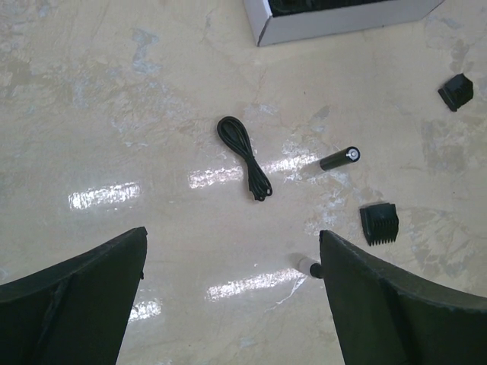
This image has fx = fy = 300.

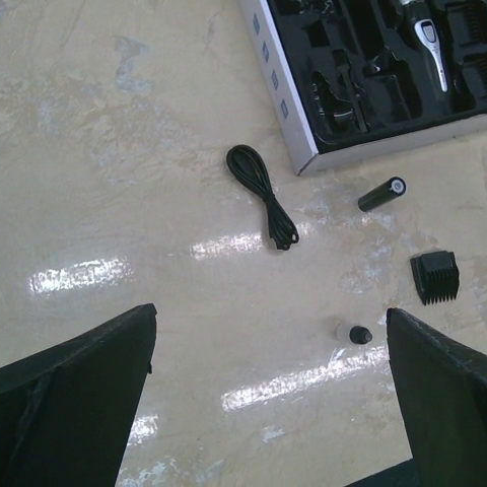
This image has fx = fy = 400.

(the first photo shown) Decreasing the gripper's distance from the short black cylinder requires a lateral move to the right.
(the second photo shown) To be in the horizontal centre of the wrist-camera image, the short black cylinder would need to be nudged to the left.
